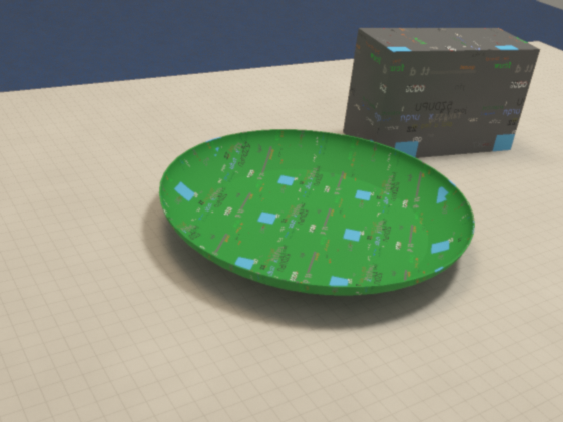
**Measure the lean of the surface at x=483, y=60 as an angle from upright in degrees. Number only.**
0

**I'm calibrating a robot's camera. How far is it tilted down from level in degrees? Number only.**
30

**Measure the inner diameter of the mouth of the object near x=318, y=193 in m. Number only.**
0.182

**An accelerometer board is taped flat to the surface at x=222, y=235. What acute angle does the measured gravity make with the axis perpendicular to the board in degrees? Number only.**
0

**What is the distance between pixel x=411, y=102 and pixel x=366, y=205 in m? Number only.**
0.096

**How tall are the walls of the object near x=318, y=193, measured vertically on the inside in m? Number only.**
0.020

